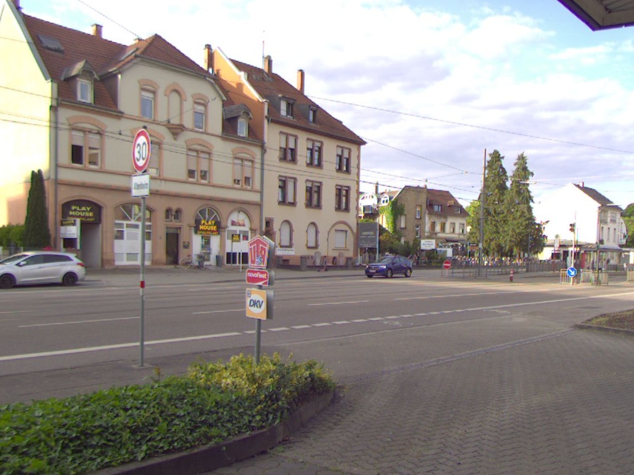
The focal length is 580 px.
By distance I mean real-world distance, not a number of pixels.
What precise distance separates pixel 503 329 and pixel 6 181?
34104mm

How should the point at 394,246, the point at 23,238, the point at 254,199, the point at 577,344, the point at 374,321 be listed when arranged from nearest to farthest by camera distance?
the point at 577,344 → the point at 374,321 → the point at 23,238 → the point at 254,199 → the point at 394,246

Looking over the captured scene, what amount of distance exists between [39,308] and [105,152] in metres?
22.8

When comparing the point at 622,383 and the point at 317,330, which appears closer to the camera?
the point at 622,383

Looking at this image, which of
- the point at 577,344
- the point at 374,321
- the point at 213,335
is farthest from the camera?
the point at 374,321

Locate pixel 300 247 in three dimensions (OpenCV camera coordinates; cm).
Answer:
(-141, 87, 4849)

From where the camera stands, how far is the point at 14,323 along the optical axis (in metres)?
12.2

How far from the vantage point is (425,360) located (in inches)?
360

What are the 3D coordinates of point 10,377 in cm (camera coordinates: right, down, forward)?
(-388, 171, 733)

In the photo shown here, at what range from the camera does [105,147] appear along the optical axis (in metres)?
35.8

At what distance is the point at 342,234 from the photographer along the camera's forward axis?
174ft

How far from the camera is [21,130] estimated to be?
35313mm

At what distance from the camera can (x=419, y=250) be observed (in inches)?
2543

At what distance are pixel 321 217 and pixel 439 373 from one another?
42601 mm

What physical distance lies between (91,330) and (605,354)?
9665 mm

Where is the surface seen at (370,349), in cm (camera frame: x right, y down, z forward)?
(96, 192, 1014)

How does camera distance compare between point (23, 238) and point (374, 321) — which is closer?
point (374, 321)

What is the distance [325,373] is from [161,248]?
33.0m

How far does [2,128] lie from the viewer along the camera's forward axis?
37.3 metres

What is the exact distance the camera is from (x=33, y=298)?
57.0 ft

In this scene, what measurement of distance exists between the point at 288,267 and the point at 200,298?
2452 cm

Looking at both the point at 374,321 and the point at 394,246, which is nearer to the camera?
the point at 374,321

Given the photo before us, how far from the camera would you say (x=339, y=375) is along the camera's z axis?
8148mm
